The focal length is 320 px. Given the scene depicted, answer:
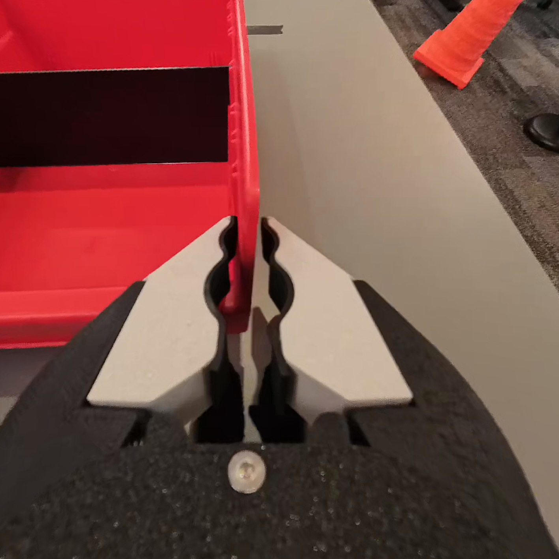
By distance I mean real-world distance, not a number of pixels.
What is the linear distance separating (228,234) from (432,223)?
0.557 ft

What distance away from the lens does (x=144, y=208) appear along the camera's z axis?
21.7 centimetres

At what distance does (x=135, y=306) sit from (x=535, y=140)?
176.3cm

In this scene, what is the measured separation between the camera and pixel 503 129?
54.88 inches

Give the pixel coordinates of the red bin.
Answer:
(58, 241)

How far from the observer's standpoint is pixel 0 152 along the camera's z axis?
21.2 cm

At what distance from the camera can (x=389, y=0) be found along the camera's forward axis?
2.055 metres

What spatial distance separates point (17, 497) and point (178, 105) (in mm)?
212

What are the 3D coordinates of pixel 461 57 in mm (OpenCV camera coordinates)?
(830, -1043, 1471)

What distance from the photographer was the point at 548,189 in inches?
48.37

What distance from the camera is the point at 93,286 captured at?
0.186 m

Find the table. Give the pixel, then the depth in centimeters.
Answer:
(386, 201), 23.9 centimeters

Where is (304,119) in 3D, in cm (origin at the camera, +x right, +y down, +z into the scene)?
(2.1, -14.9, 28.4)

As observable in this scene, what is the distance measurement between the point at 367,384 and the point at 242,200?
0.251 ft

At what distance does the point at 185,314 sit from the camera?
0.083 m

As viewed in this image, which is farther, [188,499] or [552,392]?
[552,392]

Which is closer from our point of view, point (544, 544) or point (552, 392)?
point (544, 544)

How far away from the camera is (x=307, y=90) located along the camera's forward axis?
0.309 metres
